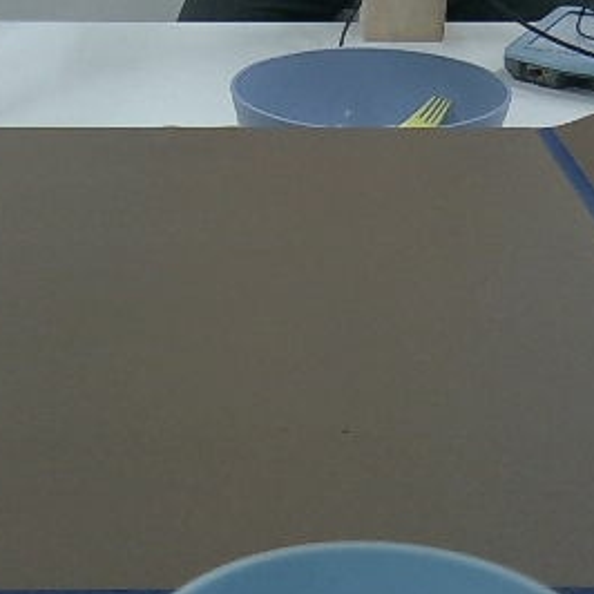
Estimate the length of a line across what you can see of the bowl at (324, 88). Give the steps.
Actual span ≈ 19.7 cm
Opposite edges: (231, 87), (505, 87)
Apparent span = 505 − 231 = 274 px
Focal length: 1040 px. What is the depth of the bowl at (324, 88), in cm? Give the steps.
Depth = focal length × actual span / apparent span = 1040 × 19.7 / 274 = 74.8 cm
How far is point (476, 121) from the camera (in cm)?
66.8
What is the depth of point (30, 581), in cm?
30.1
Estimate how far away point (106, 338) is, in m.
0.419
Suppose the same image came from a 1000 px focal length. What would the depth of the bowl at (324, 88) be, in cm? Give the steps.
Depth = focal length × actual span / apparent span = 1000 × 19.7 / 274 = 71.9 cm
